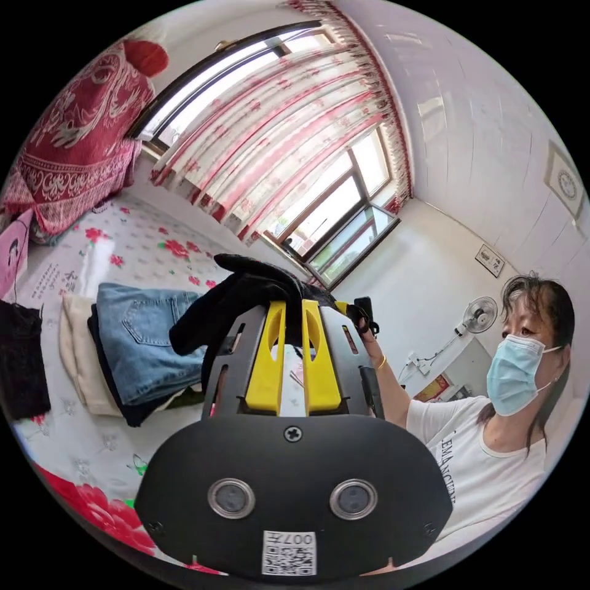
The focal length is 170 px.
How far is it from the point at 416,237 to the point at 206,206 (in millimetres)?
2848

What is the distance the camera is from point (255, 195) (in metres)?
1.435

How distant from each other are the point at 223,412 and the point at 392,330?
2478mm

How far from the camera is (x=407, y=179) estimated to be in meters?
2.039

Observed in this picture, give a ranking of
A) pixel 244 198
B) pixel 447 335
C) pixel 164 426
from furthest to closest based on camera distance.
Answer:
pixel 447 335 > pixel 244 198 > pixel 164 426

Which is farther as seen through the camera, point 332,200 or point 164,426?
point 332,200

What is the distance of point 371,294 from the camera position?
2.364 meters

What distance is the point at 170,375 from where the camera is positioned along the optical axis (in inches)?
11.07

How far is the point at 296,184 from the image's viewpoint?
1.477 m

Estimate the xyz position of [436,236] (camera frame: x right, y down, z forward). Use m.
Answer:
(2.159, -0.989, 2.047)

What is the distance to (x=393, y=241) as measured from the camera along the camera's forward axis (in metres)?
2.416

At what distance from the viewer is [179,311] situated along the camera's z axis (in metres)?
0.403

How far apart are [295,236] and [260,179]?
113.6 centimetres

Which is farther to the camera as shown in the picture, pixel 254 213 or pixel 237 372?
pixel 254 213

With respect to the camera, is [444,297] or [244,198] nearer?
[244,198]

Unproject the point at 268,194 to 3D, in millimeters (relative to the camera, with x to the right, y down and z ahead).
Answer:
(-274, -1016, 1470)

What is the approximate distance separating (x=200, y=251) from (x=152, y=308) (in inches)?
43.33

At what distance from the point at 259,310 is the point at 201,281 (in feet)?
3.532

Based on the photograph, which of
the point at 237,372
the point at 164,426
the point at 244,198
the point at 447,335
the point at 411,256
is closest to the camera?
the point at 237,372

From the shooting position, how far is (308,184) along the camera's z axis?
1.563 m

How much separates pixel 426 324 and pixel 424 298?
0.365 m

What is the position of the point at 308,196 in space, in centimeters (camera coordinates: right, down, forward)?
(15.1, -136.0, 204.1)

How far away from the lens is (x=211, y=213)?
132.2 cm
